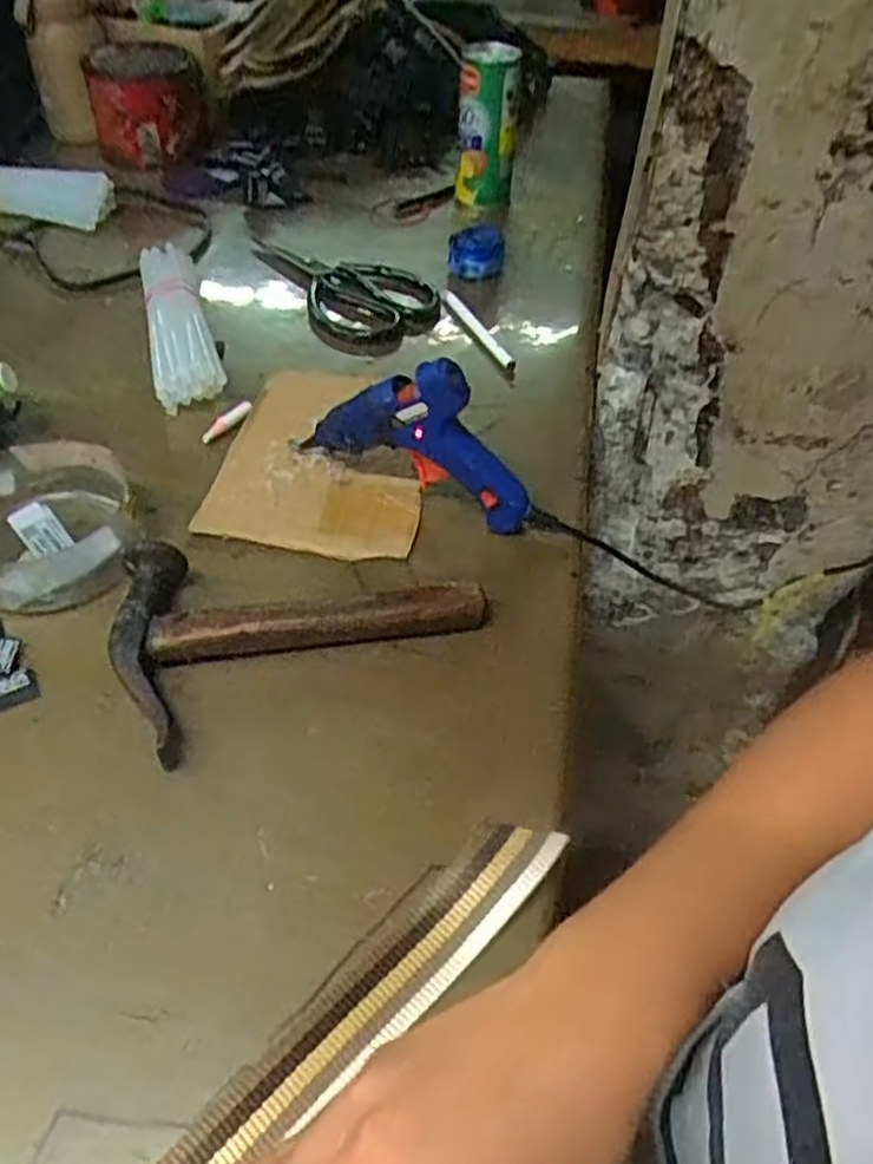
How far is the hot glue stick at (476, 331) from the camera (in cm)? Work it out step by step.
Opposite edges: (439, 291), (514, 371)
True size ≈ 8.3 cm
Size in the image = √((514 - 439)² + (371 - 291)²) = 110 px
Focal length ≈ 840 px
Depth = focal length × true size / size in the image = 840 × 8.3 / 110 = 63.4 cm
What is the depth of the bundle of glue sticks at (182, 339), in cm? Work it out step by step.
Opposite edges: (149, 247), (194, 403)
True size ≈ 11.9 cm
Size in the image = √((194 - 149)² + (403 - 247)²) = 162 px
Depth = focal length × true size / size in the image = 840 × 11.9 / 162 = 61.7 cm
